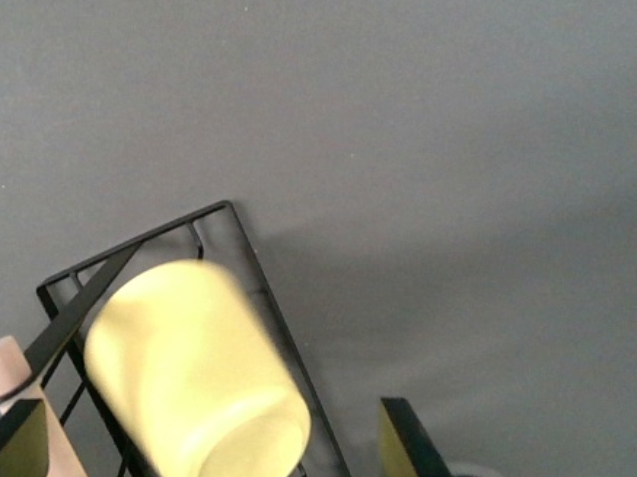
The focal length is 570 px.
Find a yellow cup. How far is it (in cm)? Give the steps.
Location: (184, 363)
Edges: (127, 431), (272, 343)
Size in pixels = √((272 - 127)² + (431 - 343)²) = 170 px
Actual size ≈ 6.8 cm
Distance from the camera = focal length · actual size / size in pixels = 570 · 6.8 / 170 = 22.8 cm
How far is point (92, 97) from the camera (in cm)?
33.0
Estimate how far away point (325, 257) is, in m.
0.346
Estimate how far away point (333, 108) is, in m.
0.327
